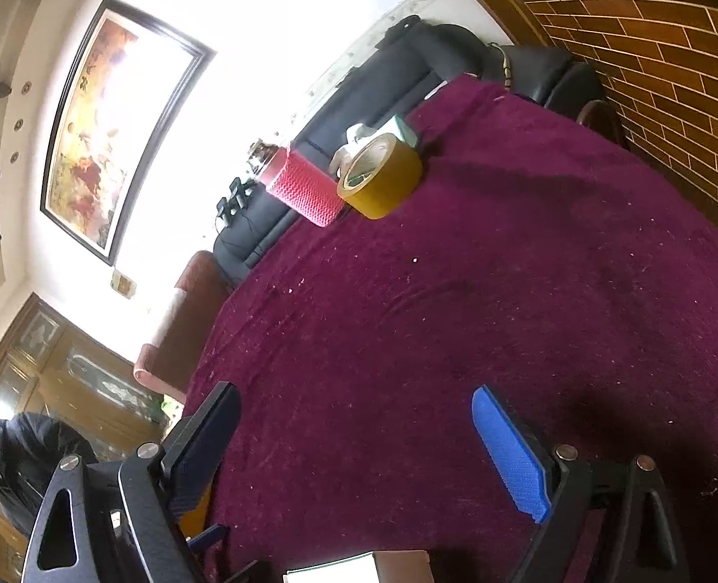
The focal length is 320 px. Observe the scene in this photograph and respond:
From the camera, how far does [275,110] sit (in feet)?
4.674

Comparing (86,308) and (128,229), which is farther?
(86,308)

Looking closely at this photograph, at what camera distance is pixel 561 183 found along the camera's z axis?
6.93 inches

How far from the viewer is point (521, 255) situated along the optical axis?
0.185 metres

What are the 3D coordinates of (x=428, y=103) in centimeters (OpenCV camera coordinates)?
(12.2, -33.0, 46.9)

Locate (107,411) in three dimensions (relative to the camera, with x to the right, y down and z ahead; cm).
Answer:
(-261.2, 123.4, 229.6)

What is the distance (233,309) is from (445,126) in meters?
0.644

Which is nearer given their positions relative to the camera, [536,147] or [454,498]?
[454,498]

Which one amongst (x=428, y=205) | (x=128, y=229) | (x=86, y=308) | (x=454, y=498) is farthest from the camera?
(x=86, y=308)

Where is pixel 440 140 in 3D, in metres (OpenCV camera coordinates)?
(0.102, -0.189, 0.352)

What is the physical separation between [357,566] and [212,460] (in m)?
0.085

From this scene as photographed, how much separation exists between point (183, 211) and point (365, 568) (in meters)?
2.155

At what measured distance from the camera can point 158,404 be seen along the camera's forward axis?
9.197ft

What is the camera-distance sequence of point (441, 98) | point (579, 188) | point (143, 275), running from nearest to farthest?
point (579, 188) < point (441, 98) < point (143, 275)

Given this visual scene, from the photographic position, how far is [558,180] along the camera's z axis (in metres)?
0.179

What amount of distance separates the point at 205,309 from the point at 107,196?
1195 millimetres

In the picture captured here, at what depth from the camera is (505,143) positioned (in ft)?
0.802

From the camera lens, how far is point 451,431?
15.9 cm

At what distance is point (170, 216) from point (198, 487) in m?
2.198

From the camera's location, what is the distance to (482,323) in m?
0.183

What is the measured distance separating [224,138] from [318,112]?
22.83 inches

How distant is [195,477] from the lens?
0.231ft

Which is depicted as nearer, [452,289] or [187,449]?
[187,449]
